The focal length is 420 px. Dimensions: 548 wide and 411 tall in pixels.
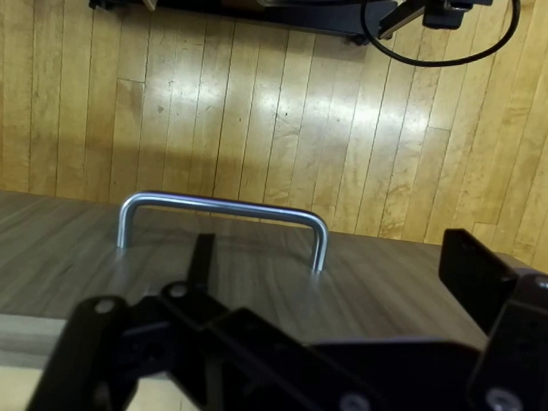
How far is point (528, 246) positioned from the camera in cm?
111.7

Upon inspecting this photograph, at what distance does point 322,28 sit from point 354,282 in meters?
0.767

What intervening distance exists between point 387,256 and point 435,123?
83.7 cm

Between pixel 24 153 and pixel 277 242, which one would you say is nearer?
pixel 277 242

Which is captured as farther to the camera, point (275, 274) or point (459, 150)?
point (459, 150)

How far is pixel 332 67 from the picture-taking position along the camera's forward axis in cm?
95.1

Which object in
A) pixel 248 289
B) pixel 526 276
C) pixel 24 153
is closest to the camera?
pixel 526 276

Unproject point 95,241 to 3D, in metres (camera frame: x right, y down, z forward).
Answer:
(-0.090, 0.018, 0.205)

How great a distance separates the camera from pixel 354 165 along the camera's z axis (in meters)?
1.012

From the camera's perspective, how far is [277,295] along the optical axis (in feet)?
0.606

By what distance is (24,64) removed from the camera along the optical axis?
2.841 ft

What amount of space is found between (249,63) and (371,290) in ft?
2.642

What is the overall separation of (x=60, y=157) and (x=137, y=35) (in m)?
0.319

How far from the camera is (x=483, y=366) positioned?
0.265 ft

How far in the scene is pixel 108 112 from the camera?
912 millimetres

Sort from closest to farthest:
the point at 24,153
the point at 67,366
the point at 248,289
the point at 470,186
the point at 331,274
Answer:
the point at 67,366, the point at 248,289, the point at 331,274, the point at 24,153, the point at 470,186

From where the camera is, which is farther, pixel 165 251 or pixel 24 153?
pixel 24 153

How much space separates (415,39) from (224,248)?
0.886 metres

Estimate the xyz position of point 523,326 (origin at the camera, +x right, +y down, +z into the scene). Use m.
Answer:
(0.055, 0.027, 0.096)

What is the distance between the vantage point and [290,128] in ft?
3.191

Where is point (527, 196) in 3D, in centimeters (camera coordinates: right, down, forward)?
(63.3, -2.2, 108.8)

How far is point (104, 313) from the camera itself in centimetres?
10.2

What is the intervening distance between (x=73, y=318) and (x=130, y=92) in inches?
35.21
